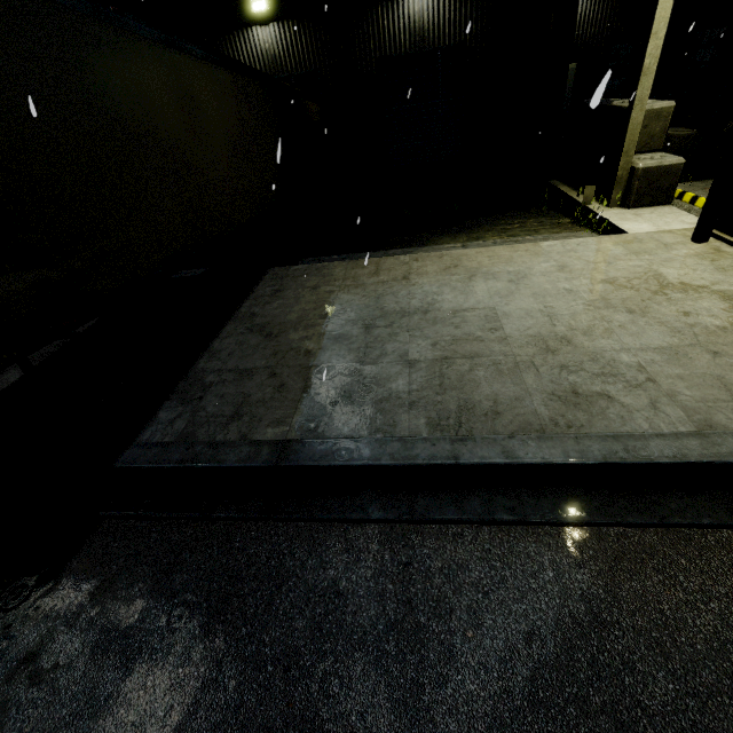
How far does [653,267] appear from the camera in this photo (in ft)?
18.7

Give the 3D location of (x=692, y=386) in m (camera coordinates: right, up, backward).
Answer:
(3.20, -0.20, -3.60)

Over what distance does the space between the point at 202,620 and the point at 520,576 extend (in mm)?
2376

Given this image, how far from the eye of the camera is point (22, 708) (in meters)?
2.44

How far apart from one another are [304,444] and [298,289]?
3966 mm

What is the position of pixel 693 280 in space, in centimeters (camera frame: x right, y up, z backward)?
(467, 123, -523)

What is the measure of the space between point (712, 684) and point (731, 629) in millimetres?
389

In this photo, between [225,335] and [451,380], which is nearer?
[451,380]

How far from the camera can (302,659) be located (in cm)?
245

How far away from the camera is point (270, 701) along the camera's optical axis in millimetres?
2297

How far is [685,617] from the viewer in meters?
2.36

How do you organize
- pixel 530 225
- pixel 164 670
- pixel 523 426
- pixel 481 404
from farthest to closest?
pixel 530 225
pixel 481 404
pixel 523 426
pixel 164 670

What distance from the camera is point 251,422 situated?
13.2 feet

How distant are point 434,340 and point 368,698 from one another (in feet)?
11.9

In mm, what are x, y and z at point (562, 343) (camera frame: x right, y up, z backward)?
(2380, 285, -4441)

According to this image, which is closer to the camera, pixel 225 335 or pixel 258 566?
pixel 258 566

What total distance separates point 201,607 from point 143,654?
42 centimetres

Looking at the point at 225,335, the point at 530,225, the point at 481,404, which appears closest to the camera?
the point at 481,404

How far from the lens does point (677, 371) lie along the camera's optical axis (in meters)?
3.79

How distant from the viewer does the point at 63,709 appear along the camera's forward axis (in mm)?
2402

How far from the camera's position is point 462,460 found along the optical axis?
10.6 ft

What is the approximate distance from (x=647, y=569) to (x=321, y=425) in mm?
2887
